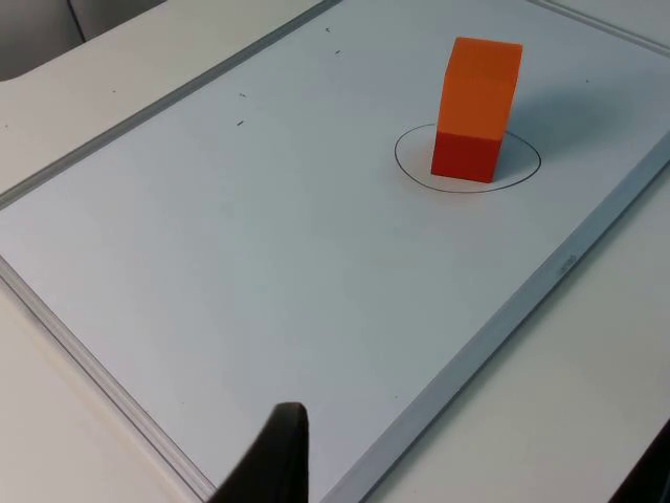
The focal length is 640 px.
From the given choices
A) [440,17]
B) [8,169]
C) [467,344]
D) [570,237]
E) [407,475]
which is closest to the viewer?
[407,475]

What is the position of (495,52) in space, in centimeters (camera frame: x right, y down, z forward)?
(11.3, -15.1, 46.5)

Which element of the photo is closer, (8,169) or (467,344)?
(467,344)

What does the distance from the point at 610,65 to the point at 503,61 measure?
21.8 cm

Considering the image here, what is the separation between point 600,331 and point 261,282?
241 mm

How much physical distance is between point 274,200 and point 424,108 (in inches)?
6.73

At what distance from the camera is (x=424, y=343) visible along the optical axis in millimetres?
438

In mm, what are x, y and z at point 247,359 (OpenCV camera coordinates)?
(-62, 66, 437)

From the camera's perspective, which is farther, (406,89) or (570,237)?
(406,89)

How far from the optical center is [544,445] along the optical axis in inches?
15.48

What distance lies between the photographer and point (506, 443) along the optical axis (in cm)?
39.5

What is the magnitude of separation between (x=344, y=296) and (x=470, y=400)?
0.378 feet

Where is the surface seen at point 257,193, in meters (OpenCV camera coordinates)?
(-0.068, -0.059, 0.537)

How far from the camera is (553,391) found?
16.34 inches

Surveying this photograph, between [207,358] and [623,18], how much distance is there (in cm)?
55.2

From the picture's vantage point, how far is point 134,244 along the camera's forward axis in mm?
509

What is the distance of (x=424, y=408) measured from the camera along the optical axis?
1.343ft

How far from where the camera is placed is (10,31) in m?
0.710

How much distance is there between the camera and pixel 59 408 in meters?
0.425

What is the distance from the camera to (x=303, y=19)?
27.75 inches

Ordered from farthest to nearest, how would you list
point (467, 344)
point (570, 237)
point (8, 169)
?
point (8, 169)
point (570, 237)
point (467, 344)

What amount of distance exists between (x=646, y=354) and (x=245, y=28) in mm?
518

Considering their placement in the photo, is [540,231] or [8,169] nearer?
[540,231]
